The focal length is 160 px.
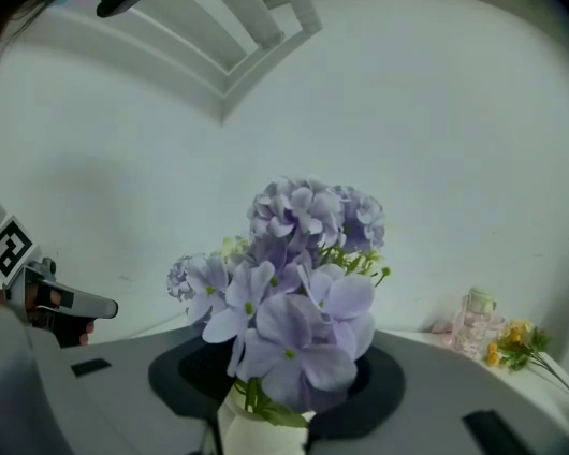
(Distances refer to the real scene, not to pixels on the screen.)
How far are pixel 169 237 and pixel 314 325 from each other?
573mm

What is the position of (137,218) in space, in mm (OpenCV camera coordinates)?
(-432, -35, 380)

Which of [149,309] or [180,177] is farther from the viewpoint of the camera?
[180,177]

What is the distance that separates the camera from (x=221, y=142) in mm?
678

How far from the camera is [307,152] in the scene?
522mm

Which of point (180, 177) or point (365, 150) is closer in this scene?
point (365, 150)

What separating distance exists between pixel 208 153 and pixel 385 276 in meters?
0.800

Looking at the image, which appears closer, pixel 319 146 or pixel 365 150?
pixel 365 150

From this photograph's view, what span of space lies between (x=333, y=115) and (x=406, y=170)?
0.290 meters

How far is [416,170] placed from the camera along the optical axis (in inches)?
15.41

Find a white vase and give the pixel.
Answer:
(252, 445)

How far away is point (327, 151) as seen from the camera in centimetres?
49.5

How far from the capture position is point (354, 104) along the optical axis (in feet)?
1.490

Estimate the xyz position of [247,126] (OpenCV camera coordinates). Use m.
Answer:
(-0.151, -0.429, 0.621)

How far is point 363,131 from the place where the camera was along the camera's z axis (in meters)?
0.449

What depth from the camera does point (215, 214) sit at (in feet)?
2.199

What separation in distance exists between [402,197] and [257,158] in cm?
51.0

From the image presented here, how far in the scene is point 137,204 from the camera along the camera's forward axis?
38.0 centimetres
